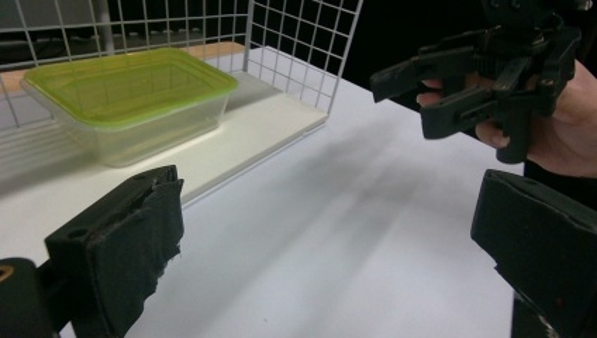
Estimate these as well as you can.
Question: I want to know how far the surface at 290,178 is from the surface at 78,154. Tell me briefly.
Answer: About 187 millimeters.

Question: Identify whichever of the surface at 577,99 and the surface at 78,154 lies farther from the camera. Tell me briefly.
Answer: The surface at 78,154 is the more distant one.

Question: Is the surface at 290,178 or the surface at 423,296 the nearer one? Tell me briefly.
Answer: Should be the surface at 423,296.

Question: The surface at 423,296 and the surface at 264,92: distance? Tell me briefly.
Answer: Roughly 310 millimeters in a straight line.

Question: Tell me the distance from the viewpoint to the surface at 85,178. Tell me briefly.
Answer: About 235 millimeters.

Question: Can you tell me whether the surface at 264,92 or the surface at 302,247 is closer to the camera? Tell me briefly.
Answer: It's the surface at 302,247.

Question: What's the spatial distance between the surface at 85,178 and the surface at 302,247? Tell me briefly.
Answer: I get 178 millimeters.

